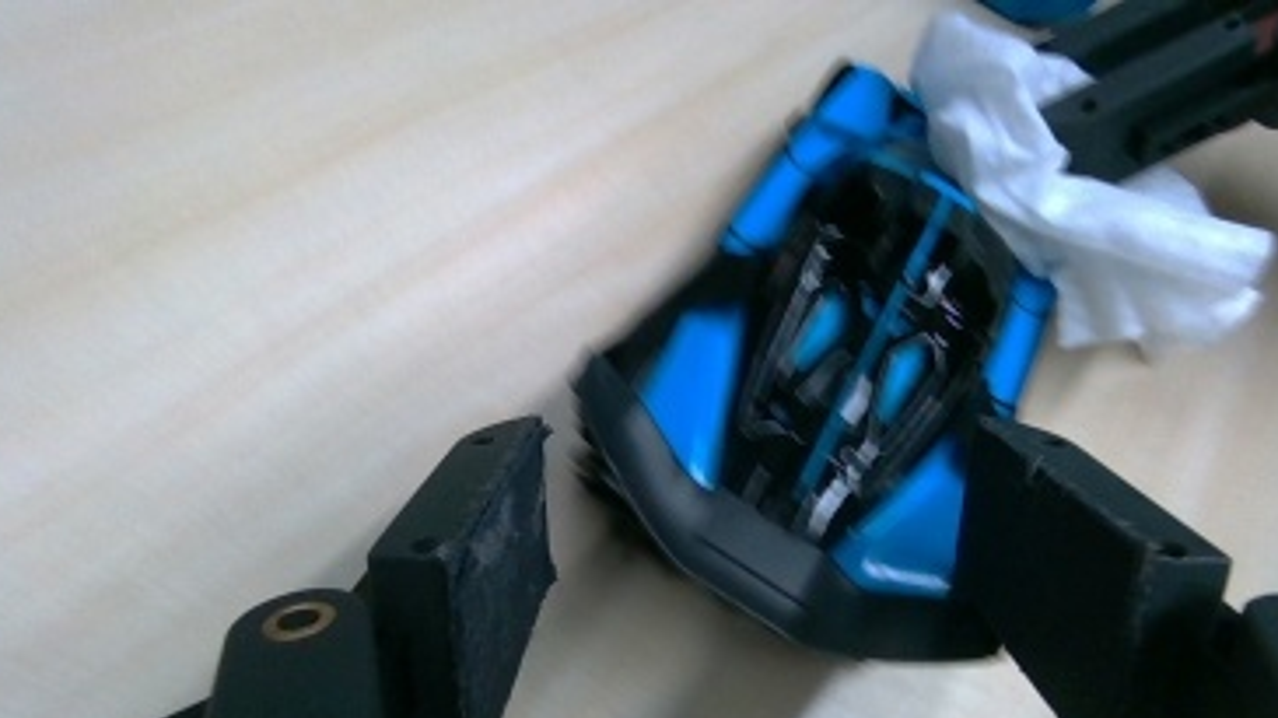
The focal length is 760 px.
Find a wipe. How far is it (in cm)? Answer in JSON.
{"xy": [1150, 264], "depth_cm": 14.0}
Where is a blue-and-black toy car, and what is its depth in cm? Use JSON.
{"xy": [786, 401], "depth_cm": 12.2}
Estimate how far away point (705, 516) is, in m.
0.106
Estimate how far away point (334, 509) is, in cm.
11.7
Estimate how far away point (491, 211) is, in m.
0.154
